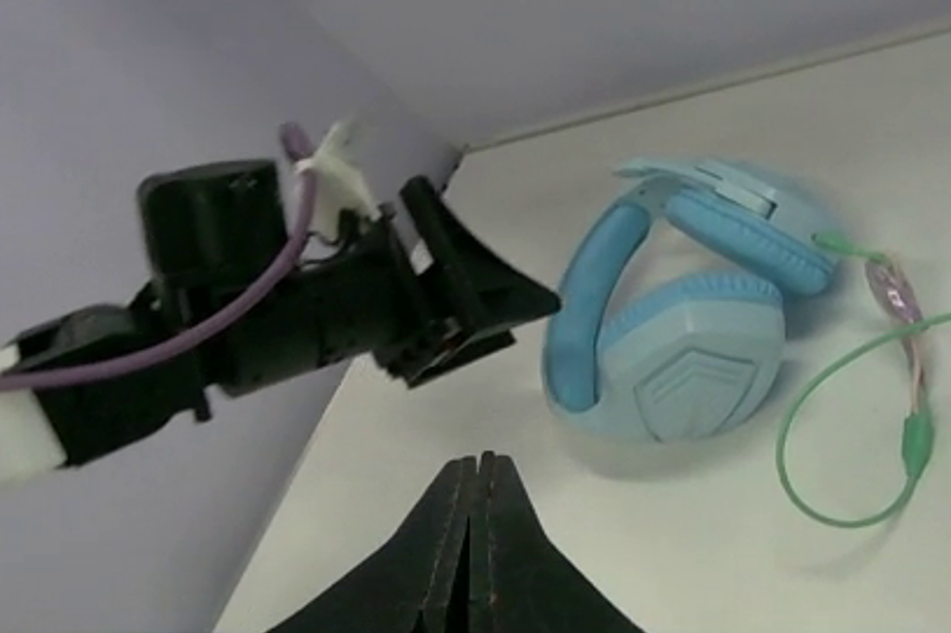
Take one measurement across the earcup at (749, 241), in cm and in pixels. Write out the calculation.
Real size ≈ 9.7 cm
Edge pixels: (672, 198), (825, 283)
Apparent size = √((825 - 672)² + (283 - 198)²) = 175 px
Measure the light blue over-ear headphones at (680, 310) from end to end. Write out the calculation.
Real size ≈ 16.8 cm
Edge pixels: (616, 435), (754, 167)
Apparent size = √((754 - 616)² + (435 - 167)²) = 301 px
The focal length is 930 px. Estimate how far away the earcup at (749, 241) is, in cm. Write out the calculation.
Distance = focal length × real size / apparent size = 930 × 9.7 / 175 = 51.5 cm
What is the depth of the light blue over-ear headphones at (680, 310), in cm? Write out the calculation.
Distance = focal length × real size / apparent size = 930 × 16.8 / 301 = 51.9 cm
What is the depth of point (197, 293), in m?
0.438
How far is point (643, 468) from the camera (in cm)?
56.5
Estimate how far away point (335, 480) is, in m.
0.802
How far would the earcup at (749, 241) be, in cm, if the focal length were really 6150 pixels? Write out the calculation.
Distance = focal length × real size / apparent size = 6150 × 9.7 / 175 = 340.9 cm
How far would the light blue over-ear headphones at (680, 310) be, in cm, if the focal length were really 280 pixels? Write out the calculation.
Distance = focal length × real size / apparent size = 280 × 16.8 / 301 = 15.6 cm
